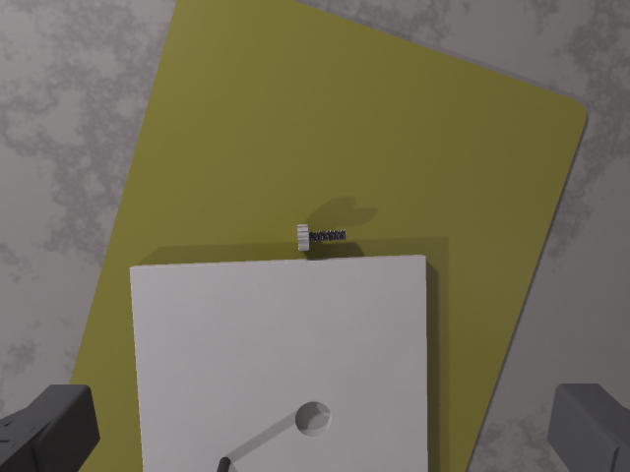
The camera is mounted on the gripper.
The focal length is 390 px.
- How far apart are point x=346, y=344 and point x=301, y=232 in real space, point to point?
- about 89mm
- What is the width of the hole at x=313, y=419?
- about 27mm
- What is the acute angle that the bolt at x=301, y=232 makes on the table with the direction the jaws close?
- about 2 degrees
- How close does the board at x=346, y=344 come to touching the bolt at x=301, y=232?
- about 7mm
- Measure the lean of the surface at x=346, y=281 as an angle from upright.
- about 90 degrees
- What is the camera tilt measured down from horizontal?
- about 85 degrees
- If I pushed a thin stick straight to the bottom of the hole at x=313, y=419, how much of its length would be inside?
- about 9mm
